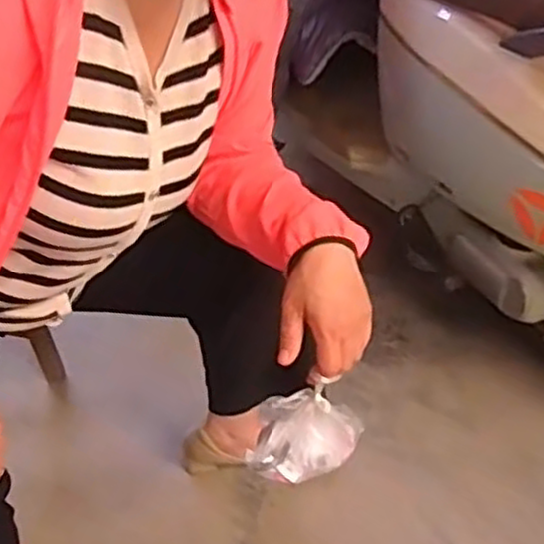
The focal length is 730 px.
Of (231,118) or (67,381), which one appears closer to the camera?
(231,118)

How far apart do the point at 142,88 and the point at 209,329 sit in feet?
1.34

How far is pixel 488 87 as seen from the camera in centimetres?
113.3

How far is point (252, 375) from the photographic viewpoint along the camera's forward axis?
1.04 meters

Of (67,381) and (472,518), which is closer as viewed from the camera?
(472,518)

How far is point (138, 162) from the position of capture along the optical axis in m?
0.68

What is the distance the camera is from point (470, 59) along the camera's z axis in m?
1.16

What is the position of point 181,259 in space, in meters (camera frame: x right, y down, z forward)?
(-0.117, -0.015, 0.917)

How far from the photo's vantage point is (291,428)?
0.77 metres

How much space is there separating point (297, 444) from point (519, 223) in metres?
0.58

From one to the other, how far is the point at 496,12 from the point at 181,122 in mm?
528

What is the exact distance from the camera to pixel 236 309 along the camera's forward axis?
977mm

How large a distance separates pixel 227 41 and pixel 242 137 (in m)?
0.12

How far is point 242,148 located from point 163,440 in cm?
71.6

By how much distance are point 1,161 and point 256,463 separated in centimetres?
41.4

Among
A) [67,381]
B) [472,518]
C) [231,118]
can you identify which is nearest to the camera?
[231,118]

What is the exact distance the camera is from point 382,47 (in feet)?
4.33

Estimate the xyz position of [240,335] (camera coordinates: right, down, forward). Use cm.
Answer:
(-4.7, 8.9, 100.2)

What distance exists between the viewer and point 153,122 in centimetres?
68.5

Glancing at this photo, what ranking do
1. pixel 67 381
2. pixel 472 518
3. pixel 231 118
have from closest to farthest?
pixel 231 118 → pixel 472 518 → pixel 67 381

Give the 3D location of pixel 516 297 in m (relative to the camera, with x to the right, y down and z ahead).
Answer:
(0.388, 0.048, 1.273)

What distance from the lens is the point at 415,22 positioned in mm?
1257
